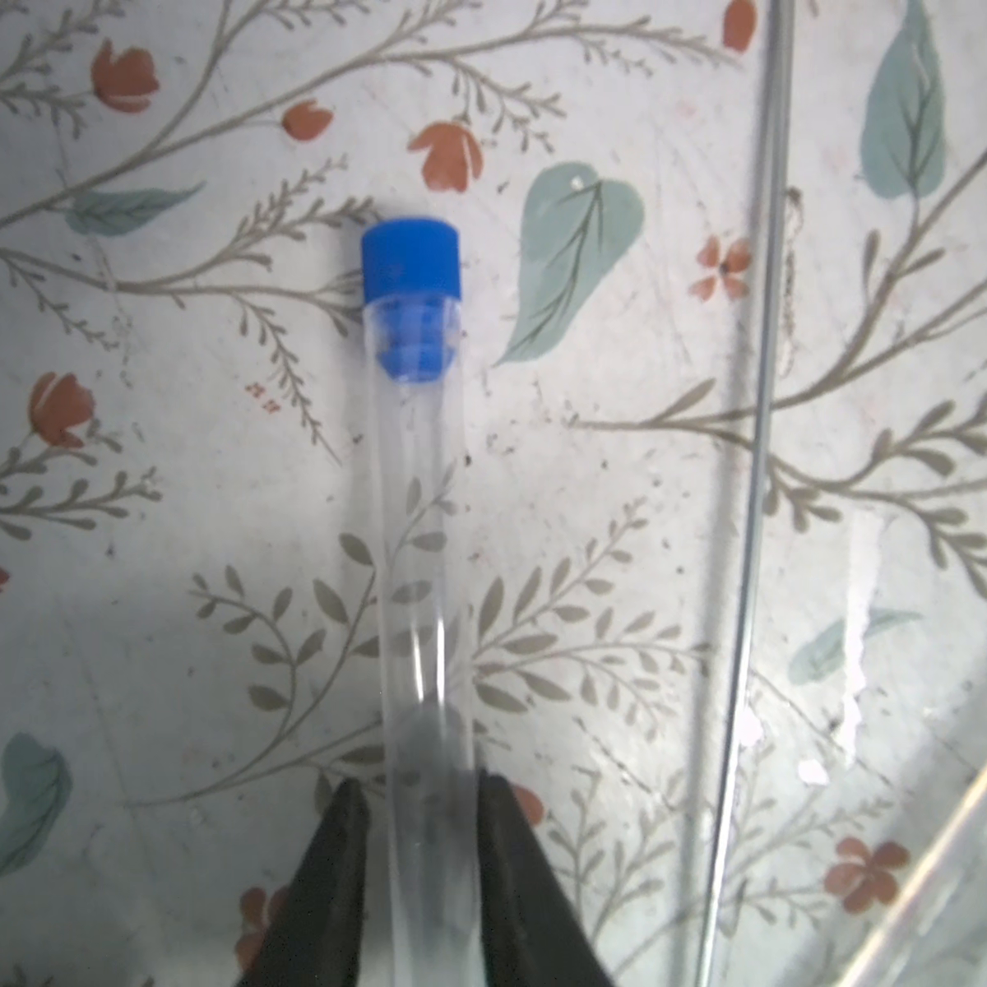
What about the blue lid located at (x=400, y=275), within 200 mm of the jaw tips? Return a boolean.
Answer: True
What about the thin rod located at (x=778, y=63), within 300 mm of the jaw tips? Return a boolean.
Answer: True
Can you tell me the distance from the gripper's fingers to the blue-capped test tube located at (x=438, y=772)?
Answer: 0.008 m
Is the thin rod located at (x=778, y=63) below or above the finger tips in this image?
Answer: Above
